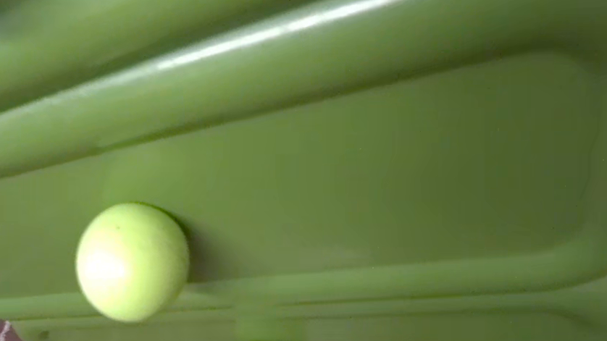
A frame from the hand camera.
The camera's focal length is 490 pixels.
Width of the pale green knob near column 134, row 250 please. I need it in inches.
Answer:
0.9 in
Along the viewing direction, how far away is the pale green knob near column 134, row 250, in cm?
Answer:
9.9 cm
